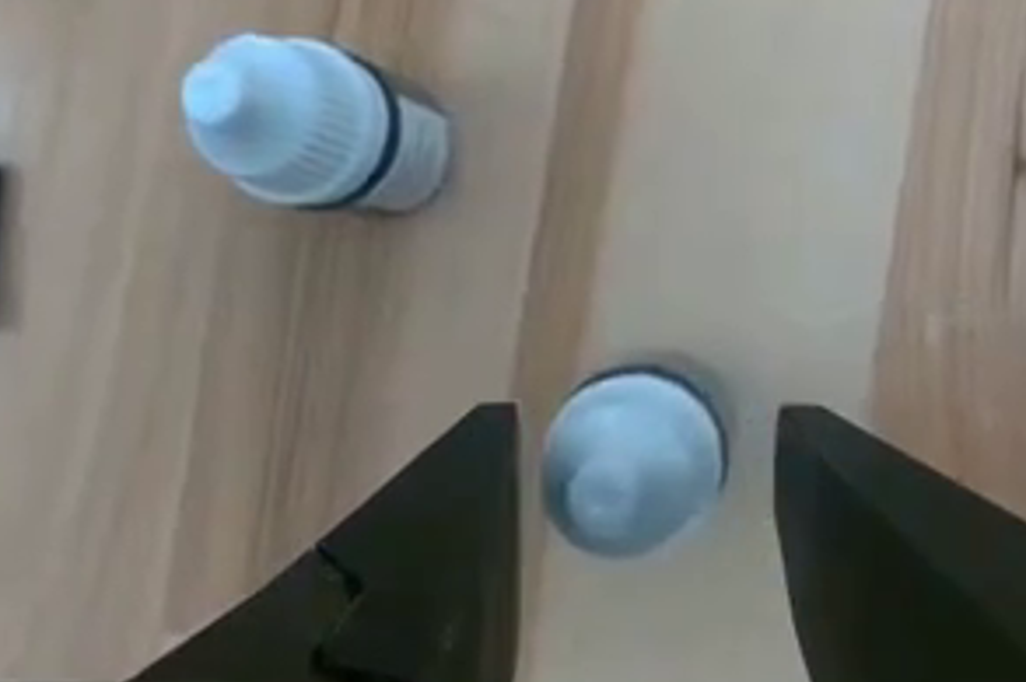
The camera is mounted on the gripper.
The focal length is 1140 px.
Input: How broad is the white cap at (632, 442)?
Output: 1.8cm
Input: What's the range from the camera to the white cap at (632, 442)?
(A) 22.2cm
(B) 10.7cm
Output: B
